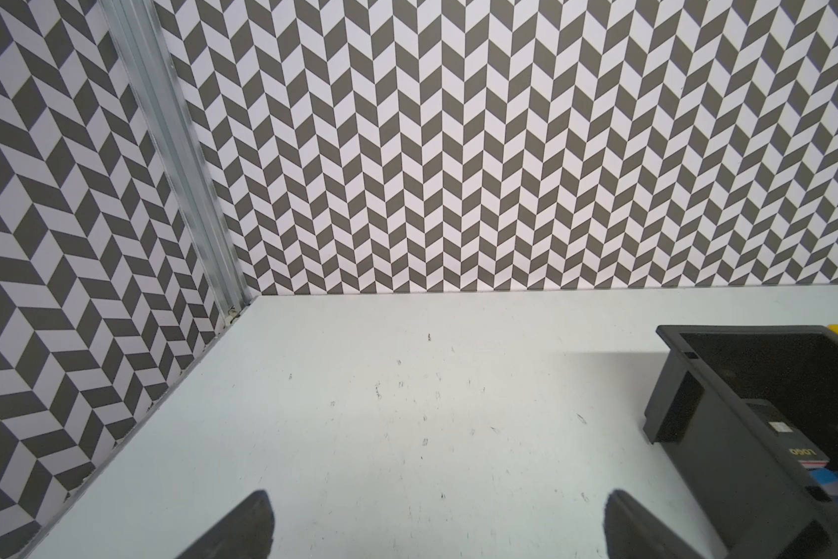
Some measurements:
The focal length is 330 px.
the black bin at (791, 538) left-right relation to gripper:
right
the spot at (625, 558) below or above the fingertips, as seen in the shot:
below
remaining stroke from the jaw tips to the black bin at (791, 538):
2.9 centimeters
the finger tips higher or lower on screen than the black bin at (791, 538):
higher
